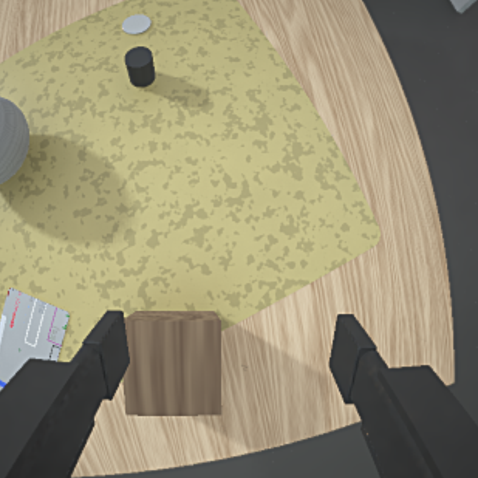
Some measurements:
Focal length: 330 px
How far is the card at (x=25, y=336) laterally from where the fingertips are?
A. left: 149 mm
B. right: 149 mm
A. left: 149 mm
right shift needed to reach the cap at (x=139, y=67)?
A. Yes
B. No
B. No
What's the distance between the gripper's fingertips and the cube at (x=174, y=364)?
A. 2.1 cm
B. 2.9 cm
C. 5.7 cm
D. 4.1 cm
C. 5.7 cm
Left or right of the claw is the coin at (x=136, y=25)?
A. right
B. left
B. left
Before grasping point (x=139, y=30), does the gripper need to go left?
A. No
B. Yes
B. Yes
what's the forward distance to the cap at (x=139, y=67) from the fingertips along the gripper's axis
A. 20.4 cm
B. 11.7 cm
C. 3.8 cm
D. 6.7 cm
B. 11.7 cm
